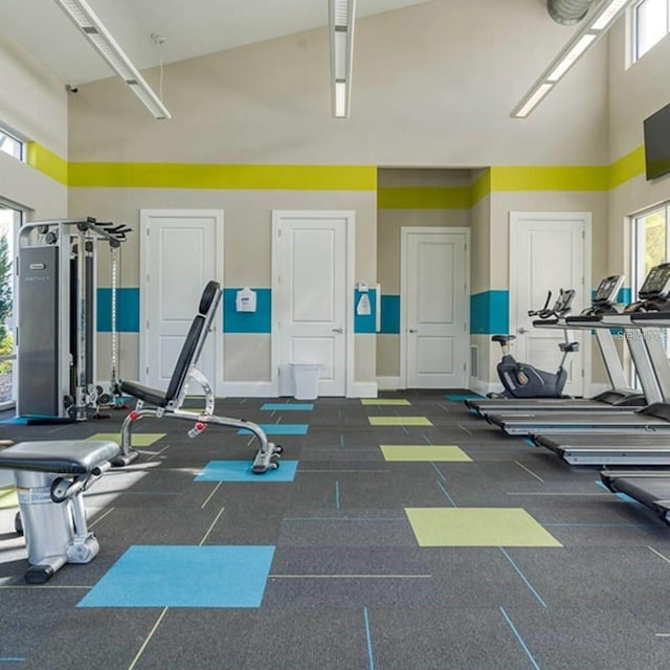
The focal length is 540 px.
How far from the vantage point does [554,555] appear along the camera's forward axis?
7.41 ft

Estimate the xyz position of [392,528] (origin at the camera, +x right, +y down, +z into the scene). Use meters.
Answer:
(0.27, 0.91, 2.57)

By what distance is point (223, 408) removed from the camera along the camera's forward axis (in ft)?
21.0

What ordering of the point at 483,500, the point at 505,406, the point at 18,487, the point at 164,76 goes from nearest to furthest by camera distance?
the point at 18,487, the point at 483,500, the point at 505,406, the point at 164,76

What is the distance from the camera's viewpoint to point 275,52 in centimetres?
733

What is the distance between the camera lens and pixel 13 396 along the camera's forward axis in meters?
6.48

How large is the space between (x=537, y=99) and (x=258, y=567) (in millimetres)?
5916

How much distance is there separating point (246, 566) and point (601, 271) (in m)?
6.81

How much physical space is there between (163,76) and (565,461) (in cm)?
683

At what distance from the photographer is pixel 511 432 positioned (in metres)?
4.48

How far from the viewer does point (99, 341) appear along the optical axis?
733 cm

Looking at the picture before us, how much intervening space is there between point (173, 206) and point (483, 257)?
4.33 meters

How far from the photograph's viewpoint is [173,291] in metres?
7.34

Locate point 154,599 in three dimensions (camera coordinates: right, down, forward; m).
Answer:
(-0.63, 0.92, 1.89)

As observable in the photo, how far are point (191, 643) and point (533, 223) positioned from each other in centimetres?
699

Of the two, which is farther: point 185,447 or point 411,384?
point 411,384

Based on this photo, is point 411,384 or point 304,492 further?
point 411,384

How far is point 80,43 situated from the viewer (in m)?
6.27

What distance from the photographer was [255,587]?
1982 millimetres

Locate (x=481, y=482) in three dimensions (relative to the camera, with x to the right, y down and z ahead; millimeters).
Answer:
(886, 893, 3299)

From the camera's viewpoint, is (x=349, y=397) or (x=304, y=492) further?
(x=349, y=397)

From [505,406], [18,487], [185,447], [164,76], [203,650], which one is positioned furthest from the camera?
[164,76]

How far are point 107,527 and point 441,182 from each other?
7258mm
